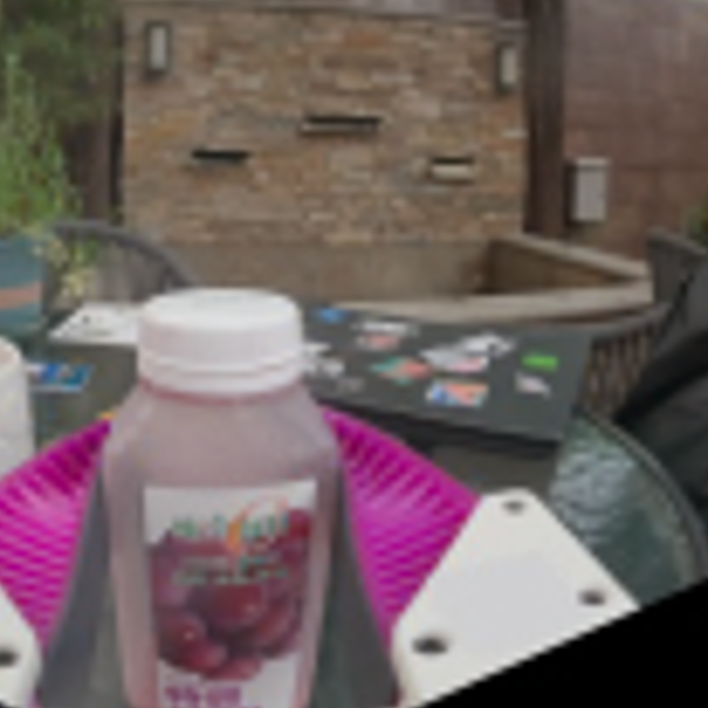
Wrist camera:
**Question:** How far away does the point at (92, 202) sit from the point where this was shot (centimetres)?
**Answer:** 266.7cm.

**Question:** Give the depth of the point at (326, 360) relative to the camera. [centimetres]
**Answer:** 54.2cm.

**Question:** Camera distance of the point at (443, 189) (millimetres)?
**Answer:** 3429mm from the camera.

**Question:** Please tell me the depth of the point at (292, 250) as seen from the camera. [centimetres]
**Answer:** 323.4cm or so.

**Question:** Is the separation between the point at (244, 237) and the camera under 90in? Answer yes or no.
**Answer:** No

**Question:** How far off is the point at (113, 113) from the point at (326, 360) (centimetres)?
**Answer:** Around 265.6cm.

